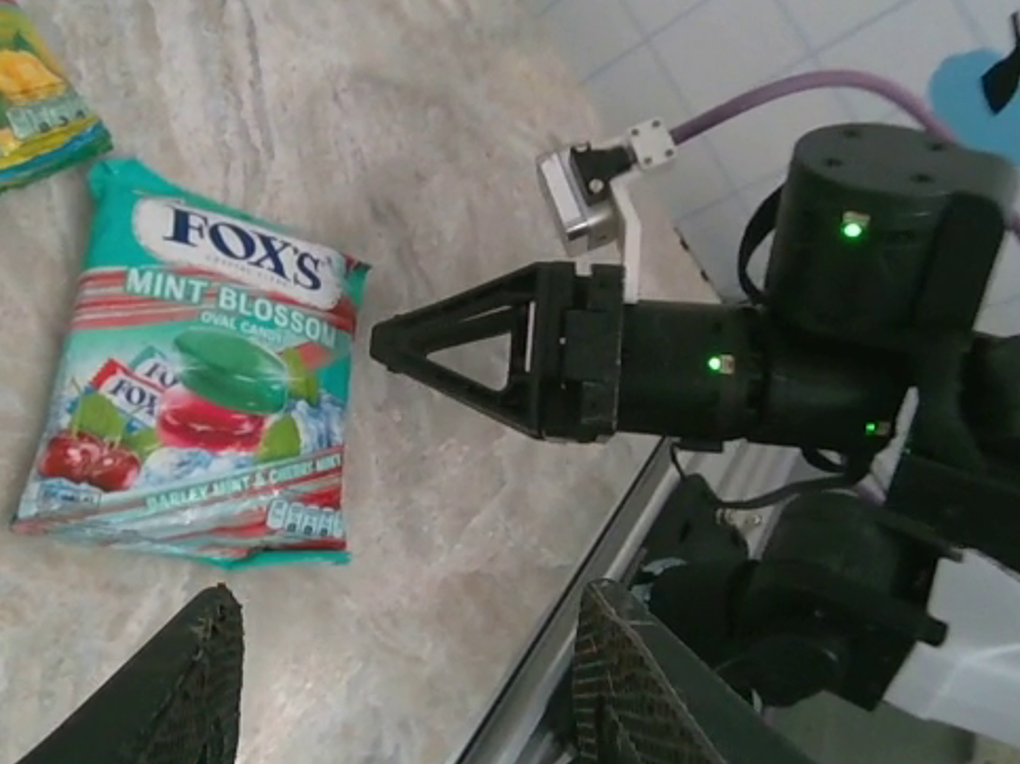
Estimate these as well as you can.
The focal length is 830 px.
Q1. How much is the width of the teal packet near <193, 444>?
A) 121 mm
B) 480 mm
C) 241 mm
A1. A

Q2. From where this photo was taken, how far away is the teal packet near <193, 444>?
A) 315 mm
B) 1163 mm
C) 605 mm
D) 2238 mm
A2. A

